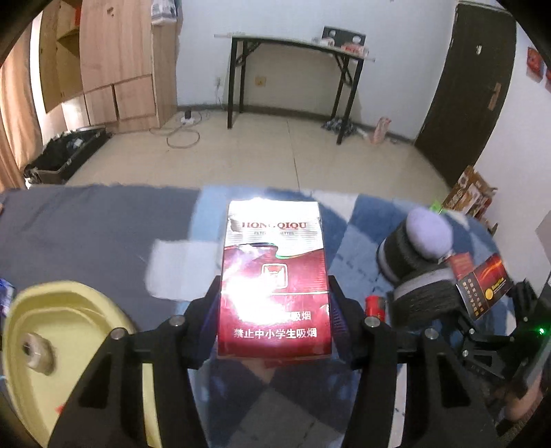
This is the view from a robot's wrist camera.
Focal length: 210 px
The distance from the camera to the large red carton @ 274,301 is 0.097 metres.
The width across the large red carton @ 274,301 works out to 0.053 metres.
